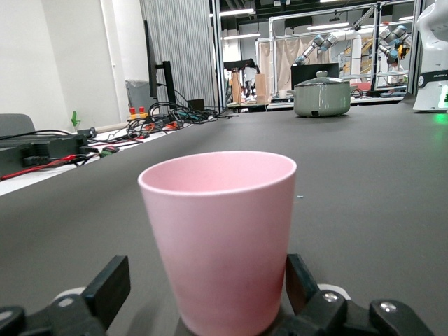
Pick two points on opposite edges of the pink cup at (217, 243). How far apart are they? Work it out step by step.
Actual span: about 5.8 cm
Edges: (157, 243), (287, 243)
Span in the image = 287 - 157 = 130 px
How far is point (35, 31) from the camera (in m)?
2.475
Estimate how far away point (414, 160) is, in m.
0.408
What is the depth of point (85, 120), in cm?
278.6
